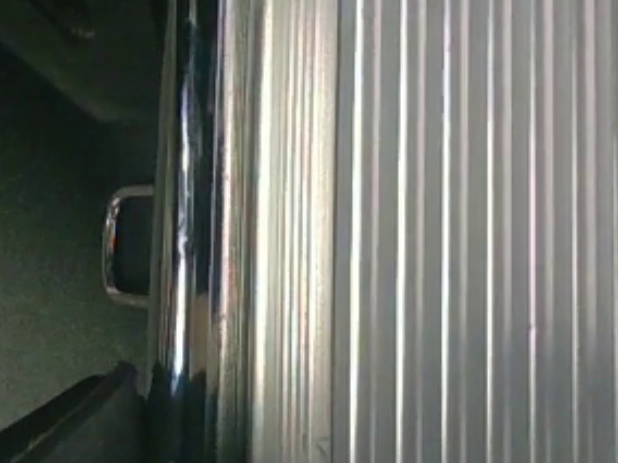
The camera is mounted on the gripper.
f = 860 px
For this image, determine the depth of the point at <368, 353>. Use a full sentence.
The distance between the lens and the point at <368, 353> is 10.0 centimetres.
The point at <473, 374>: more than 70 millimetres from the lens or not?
yep
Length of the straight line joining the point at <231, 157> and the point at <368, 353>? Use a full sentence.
The real-world distance between the point at <231, 157> and the point at <368, 353> is approximately 2.8 centimetres.
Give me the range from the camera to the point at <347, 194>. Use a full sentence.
The depth of the point at <347, 194> is 10.0 centimetres.
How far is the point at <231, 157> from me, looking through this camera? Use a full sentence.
The point at <231, 157> appears at a camera distance of 10.2 centimetres.
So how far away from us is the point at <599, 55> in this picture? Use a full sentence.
Looking through the camera, the point at <599, 55> is about 9.9 centimetres away.
